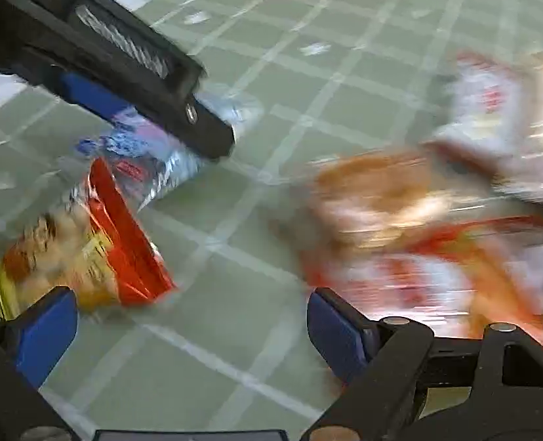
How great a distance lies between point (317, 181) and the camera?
226 mm

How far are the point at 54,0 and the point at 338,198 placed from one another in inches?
5.54

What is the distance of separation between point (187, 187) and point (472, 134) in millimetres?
151

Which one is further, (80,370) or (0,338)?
(80,370)

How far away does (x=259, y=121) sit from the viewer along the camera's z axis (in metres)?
0.273

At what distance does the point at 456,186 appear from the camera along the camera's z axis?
0.241m

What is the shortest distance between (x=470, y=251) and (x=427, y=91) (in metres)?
0.136

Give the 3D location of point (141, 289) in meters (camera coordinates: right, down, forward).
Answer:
(-0.050, 0.027, 0.185)

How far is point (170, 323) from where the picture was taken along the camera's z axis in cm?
19.4

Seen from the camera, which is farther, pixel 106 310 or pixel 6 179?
pixel 6 179

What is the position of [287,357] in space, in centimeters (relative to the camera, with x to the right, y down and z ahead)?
(0.7, 5.3, 18.5)

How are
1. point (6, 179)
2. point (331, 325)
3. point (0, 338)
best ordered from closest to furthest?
point (0, 338)
point (331, 325)
point (6, 179)

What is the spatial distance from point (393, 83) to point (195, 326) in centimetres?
19.8

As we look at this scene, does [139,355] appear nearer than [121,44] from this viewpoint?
No

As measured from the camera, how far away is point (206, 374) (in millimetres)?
181

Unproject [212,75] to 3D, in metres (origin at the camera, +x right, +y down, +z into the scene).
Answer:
(-0.036, -0.093, 0.304)

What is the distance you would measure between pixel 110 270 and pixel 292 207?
93mm

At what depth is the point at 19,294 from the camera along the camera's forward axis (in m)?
0.177

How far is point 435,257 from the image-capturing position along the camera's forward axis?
195mm

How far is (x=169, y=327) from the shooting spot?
19.3cm

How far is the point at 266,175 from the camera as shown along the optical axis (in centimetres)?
24.6

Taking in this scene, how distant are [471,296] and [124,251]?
0.137 meters

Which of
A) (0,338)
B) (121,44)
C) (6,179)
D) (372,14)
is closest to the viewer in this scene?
(0,338)
